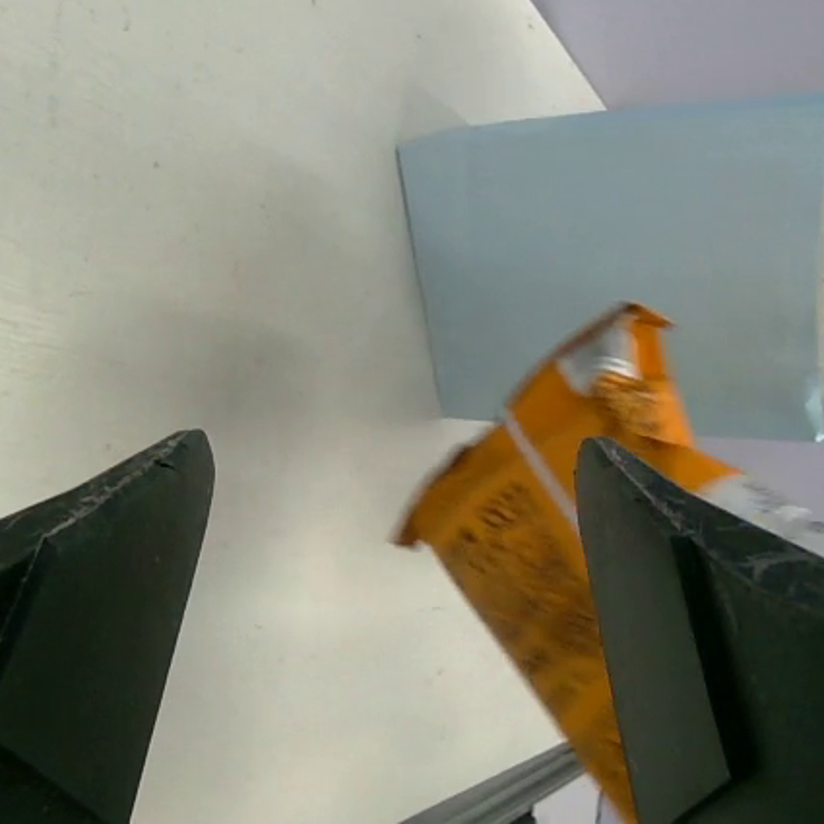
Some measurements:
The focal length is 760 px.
Euclidean distance, fingertips → the orange chip bag near (539, 543)? Measure in centimeters.
Measured from the fingertips, the orange chip bag near (539, 543) is 16 centimeters away.
What's the approach-axis offset to the paper bag near (627, 262) from the fingertips? Measure in centimeters.
For the fingertips to be even with the paper bag near (627, 262), the arm must advance 26 centimeters.
Operator question: is the paper bag near (627, 262) to the gripper's left in this view? Write 1 for yes and 0 for no.
0
